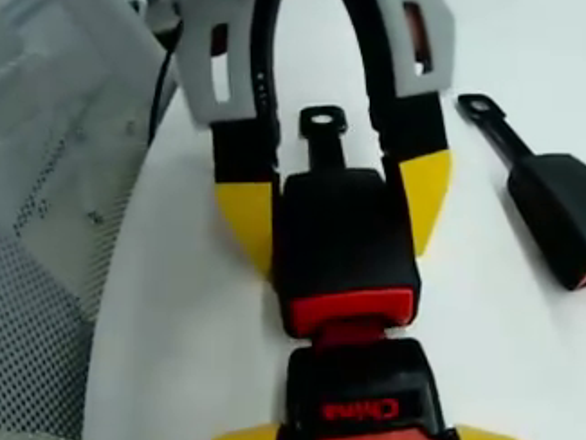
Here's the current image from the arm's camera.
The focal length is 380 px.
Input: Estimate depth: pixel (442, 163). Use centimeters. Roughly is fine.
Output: roughly 13 cm
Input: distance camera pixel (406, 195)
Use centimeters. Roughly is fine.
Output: roughly 14 cm
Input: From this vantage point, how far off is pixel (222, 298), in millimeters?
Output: roughly 161 mm
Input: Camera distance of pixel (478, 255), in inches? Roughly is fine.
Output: roughly 6 in
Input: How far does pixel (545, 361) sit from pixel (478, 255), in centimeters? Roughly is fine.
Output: roughly 6 cm
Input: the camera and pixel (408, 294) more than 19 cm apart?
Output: no
